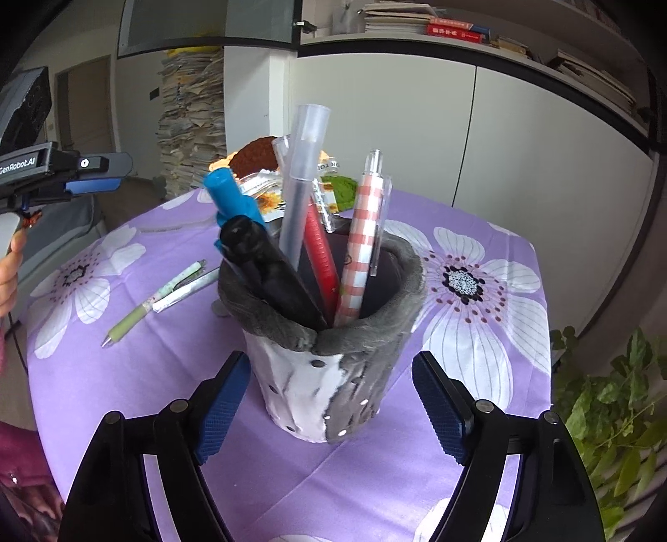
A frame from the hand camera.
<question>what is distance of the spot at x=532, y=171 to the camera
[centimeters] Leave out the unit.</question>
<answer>40.1</answer>
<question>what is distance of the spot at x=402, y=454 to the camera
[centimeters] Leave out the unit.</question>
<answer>11.6</answer>
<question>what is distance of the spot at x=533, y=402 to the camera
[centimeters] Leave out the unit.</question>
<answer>13.1</answer>
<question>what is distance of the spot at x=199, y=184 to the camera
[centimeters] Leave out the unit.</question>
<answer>113.7</answer>
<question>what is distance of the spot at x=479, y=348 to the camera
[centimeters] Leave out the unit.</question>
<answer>17.3</answer>
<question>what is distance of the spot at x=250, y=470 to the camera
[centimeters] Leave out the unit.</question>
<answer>10.5</answer>
